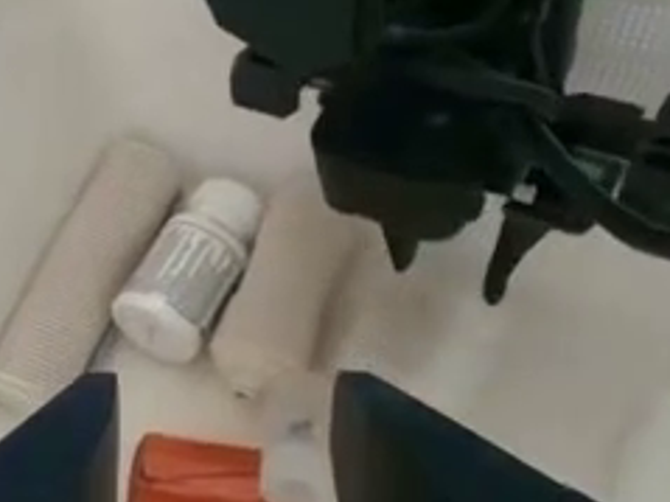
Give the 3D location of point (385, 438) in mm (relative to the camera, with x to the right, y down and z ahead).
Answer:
(5, 19, 96)

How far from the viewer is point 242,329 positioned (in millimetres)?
452

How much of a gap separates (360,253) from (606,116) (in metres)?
0.20

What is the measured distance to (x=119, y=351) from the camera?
0.48 metres

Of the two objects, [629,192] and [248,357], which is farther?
[248,357]

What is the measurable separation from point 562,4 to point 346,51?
0.08m

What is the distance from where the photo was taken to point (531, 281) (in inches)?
19.66

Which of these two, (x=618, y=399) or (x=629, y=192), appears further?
(x=618, y=399)

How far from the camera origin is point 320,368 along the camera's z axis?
0.46m

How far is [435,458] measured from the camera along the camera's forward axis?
0.286 ft

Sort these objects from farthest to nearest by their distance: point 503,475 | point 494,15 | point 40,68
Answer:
point 40,68 > point 494,15 > point 503,475

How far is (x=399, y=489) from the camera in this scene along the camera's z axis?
0.296ft

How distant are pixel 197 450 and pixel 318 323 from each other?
0.09 metres

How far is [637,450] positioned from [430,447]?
0.40 metres

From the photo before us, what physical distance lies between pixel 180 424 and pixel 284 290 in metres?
0.09

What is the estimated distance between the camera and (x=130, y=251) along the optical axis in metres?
0.48

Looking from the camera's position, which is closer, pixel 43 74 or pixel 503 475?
pixel 503 475

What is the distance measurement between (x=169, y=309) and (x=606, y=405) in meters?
0.21

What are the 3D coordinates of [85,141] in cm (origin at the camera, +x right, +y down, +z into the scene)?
(-13.8, -6.1, 48.8)

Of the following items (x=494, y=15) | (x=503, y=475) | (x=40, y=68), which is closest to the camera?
(x=503, y=475)

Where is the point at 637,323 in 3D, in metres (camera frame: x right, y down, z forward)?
(0.142, 0.036, 0.485)

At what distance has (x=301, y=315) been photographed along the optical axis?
0.46 metres

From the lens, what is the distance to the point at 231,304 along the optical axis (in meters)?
0.46
